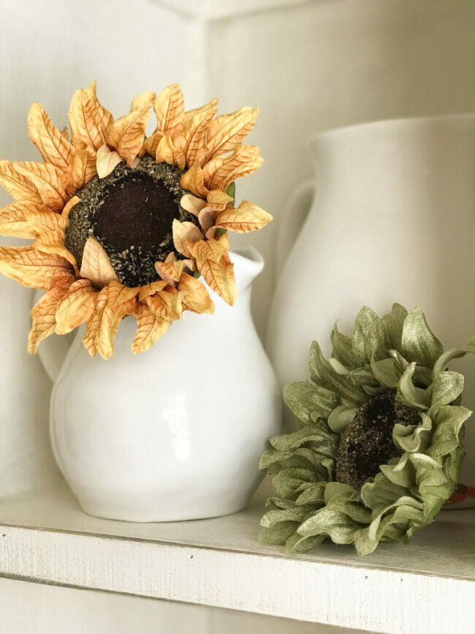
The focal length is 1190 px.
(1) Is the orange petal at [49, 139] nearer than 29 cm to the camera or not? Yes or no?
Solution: No.
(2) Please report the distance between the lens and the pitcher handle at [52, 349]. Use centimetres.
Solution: Around 75.3 cm.
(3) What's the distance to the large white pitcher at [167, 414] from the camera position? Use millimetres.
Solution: 668 mm from the camera.
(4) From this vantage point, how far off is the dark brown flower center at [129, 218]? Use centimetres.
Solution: About 66.7 cm from the camera.
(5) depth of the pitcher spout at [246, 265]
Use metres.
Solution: Approximately 0.695 m.
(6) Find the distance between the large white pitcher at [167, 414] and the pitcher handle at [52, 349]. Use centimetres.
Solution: Around 12.0 cm, point to point.
